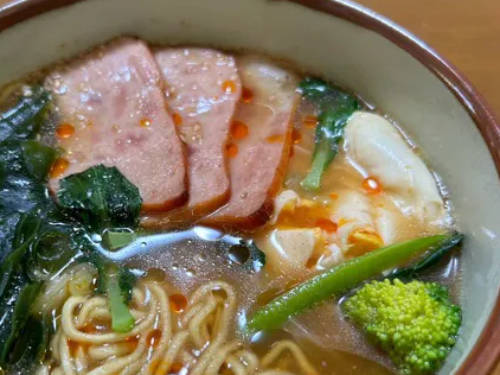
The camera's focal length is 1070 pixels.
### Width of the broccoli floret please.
Around 2.8 cm

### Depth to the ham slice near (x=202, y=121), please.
Around 32.3 cm

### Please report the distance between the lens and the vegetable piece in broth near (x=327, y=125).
Around 32.3 cm

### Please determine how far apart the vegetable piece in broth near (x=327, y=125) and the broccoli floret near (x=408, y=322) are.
Around 7.6 cm

